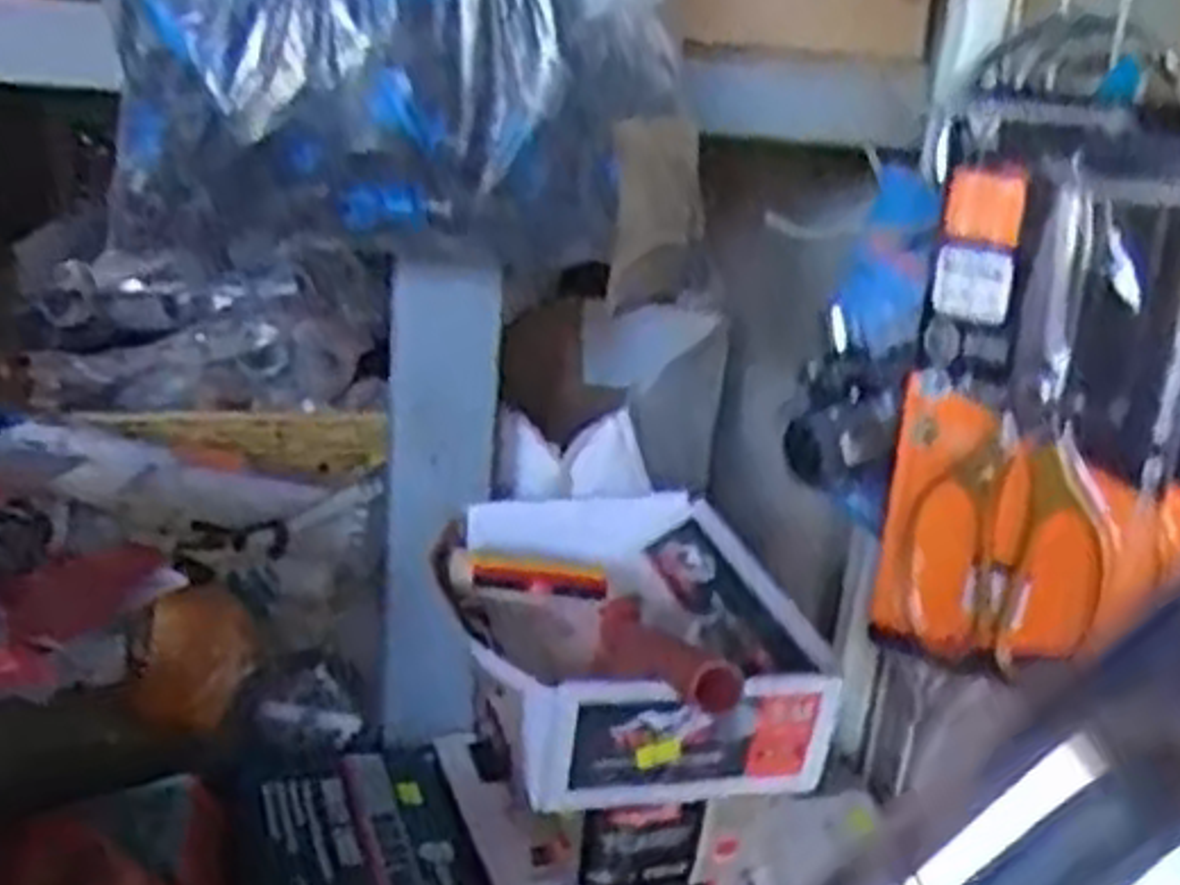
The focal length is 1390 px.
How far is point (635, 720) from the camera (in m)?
0.753
